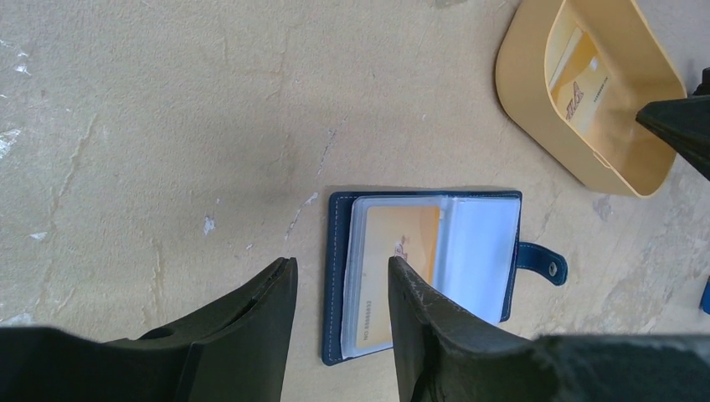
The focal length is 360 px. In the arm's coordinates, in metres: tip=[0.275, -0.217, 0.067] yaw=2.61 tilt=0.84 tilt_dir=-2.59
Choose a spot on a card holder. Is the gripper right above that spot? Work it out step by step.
Card holder: at (457, 255)
Where the gripper would land: (297, 239)
Offset right in the picture ≈ 0.107 m
Offset up in the picture ≈ -0.018 m
Picture right, in the arm's axes = (cos(yaw), sin(yaw)) = (cos(2.61), sin(2.61)) = (-0.862, 0.507)
Picture up, in the arm's axes = (-sin(yaw), cos(yaw)) = (-0.507, -0.862)
Move = offset right * picture right + offset up * picture up = 0.107 * (-0.862, 0.507) + (-0.018) * (-0.507, -0.862) = (-0.083, 0.070) m
Goal = tip + move = (0.275, -0.217) + (-0.083, 0.070) = (0.192, -0.147) m
Distance to move = sqrt((-0.083)^2 + 0.070^2) = 0.109 m
Lined up (within 0.02 m)? 0.109 >= 0.02, so no
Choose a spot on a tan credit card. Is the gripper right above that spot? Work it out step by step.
Tan credit card: at (400, 226)
Where the gripper would land: (297, 239)
Offset right in the picture ≈ 0.060 m
Offset up in the picture ≈ 0.005 m
Picture right, in the arm's axes = (cos(yaw), sin(yaw)) = (cos(2.61), sin(2.61)) = (-0.862, 0.507)
Picture up, in the arm's axes = (-sin(yaw), cos(yaw)) = (-0.507, -0.862)
Move = offset right * picture right + offset up * picture up = 0.060 * (-0.862, 0.507) + 0.005 * (-0.507, -0.862) = (-0.054, 0.026) m
Goal = tip + move = (0.275, -0.217) + (-0.054, 0.026) = (0.221, -0.191) m
Distance to move = sqrt((-0.054)^2 + 0.026^2) = 0.060 m
Lined up (within 0.02 m)? 0.060 >= 0.02, so no
